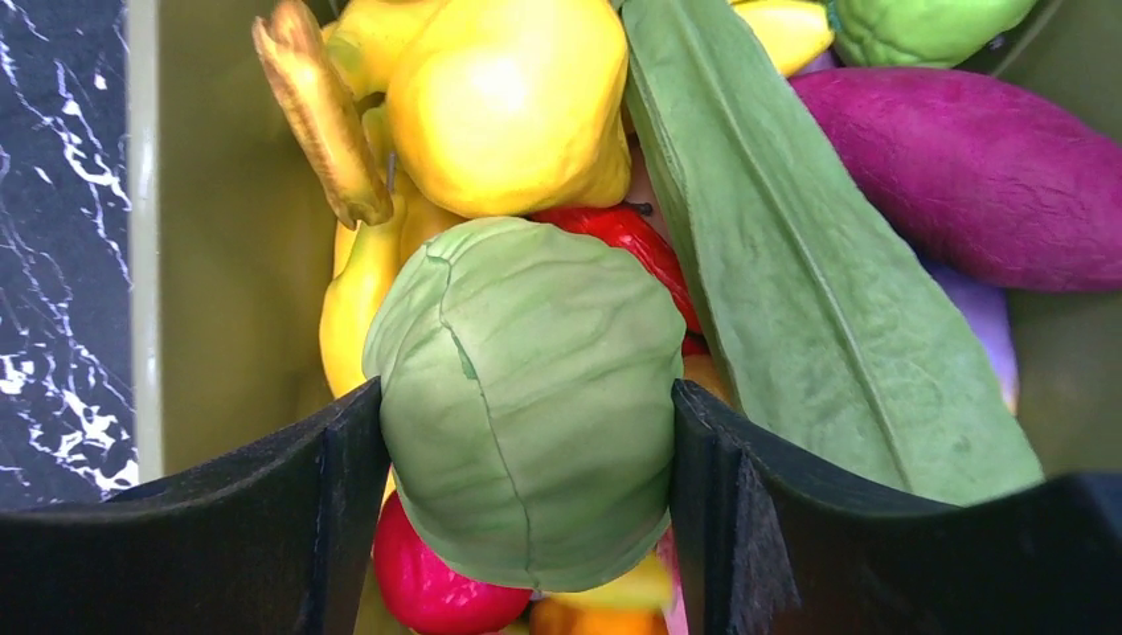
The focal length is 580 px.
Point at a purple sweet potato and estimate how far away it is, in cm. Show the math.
Position in the image: (979, 166)
Endpoints: (946, 263), (969, 73)
Size in pixels = √((969 - 946)² + (263 - 73)²) = 191 px
Real size ≈ 5.4 cm
Distance from the camera = focal length × real size / size in pixels = 580 × 5.4 / 191 = 16.4 cm
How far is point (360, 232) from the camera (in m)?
0.186
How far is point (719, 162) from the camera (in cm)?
15.0
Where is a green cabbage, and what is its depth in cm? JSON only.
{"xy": [524, 351], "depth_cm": 11.7}
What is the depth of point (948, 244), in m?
0.167
